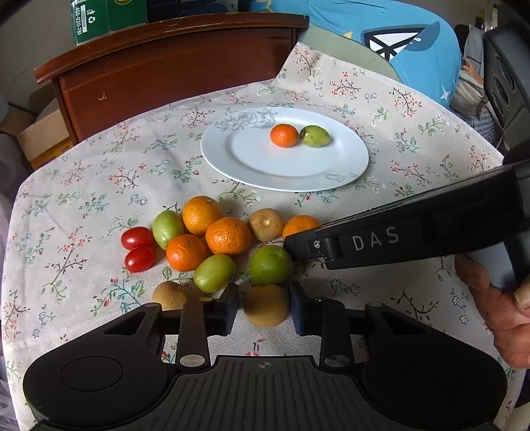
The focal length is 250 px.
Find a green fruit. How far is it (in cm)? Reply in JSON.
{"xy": [214, 274], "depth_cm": 16.2}
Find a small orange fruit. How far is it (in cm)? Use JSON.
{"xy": [186, 253], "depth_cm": 16.7}
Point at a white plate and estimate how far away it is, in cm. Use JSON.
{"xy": [236, 146], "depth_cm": 29.1}
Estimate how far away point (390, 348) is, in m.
0.060
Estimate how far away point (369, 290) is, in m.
0.172
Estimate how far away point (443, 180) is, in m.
0.273
